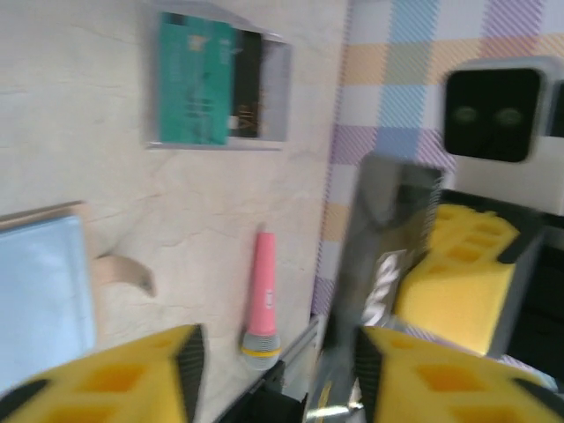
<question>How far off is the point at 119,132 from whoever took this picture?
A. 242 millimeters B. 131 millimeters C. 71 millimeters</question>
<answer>A</answer>
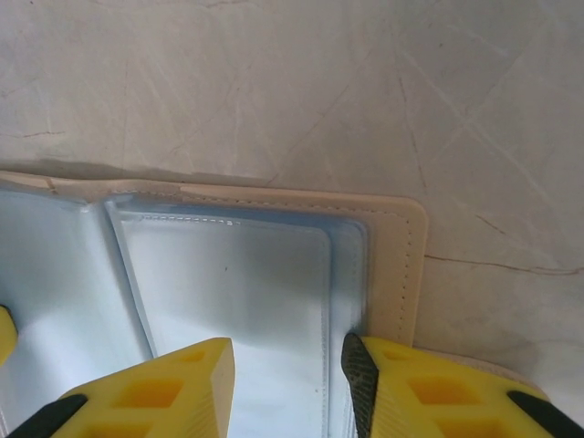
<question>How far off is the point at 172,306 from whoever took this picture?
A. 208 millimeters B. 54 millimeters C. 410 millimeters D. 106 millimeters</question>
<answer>D</answer>
